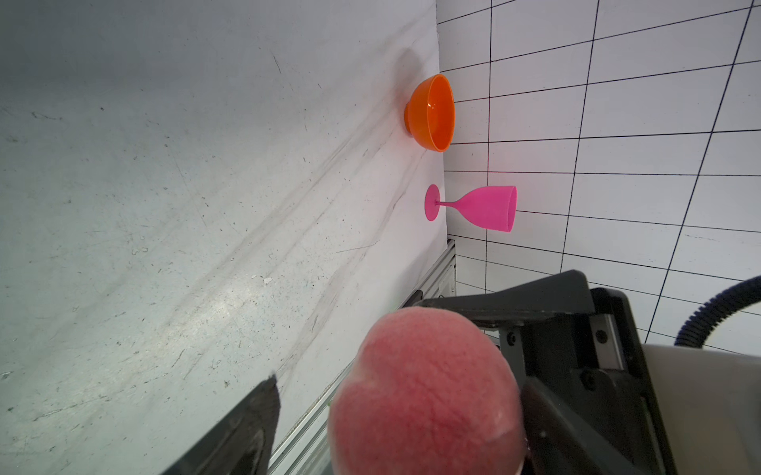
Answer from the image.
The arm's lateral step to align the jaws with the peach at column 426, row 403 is 9mm to the right.
